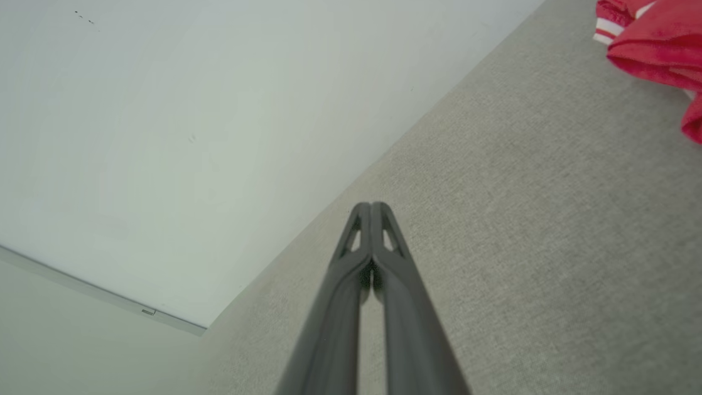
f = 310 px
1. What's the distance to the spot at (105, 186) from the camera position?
Roughly 74.8 cm.
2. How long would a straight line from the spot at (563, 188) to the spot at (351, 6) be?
Roughly 47.7 cm.
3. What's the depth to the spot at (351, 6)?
Roughly 51.2 cm.
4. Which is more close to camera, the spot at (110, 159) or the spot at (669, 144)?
The spot at (669, 144).
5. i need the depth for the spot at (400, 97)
Roughly 59.3 cm.
